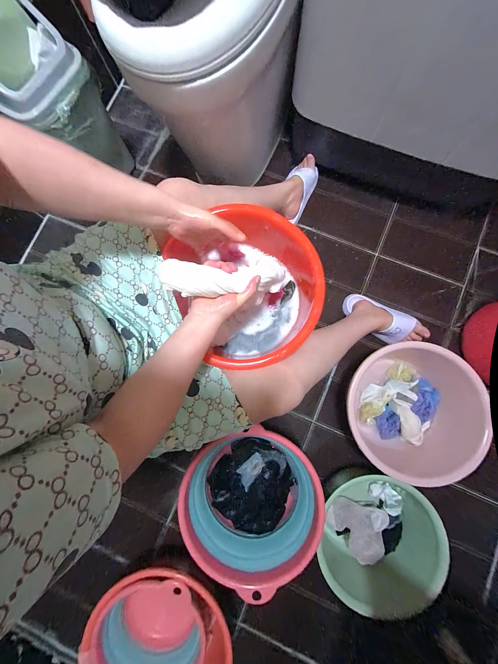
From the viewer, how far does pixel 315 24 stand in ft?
1.57

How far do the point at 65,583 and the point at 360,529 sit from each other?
900 millimetres

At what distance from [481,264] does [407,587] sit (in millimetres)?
978

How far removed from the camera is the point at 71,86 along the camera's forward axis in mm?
534

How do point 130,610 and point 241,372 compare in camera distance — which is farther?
point 130,610

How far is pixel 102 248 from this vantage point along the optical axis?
1.426ft

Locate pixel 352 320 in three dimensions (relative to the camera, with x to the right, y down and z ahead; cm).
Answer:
(30.1, -3.4, 63.0)

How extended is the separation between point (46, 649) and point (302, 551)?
0.80 metres

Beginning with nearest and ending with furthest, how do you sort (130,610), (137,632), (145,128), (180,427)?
(180,427), (137,632), (130,610), (145,128)

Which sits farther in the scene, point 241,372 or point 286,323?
point 286,323

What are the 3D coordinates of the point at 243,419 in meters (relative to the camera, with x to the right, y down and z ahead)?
(-0.011, 0.170, 0.420)

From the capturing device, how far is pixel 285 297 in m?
0.57

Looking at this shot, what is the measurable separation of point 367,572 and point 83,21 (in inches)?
73.75

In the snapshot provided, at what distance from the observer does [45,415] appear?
0.21 m

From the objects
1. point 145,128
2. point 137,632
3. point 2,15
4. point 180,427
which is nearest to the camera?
point 180,427

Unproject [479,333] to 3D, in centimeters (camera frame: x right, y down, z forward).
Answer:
(71.8, 0.5, 67.3)

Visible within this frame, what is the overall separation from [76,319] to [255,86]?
0.79 m

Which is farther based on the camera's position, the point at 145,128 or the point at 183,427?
the point at 145,128

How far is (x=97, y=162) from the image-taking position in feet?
0.98

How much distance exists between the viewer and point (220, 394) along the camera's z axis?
41.0 cm

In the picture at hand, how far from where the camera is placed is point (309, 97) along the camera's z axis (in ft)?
1.95

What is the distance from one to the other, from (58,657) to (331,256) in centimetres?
143.7

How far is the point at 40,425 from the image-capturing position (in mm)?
202
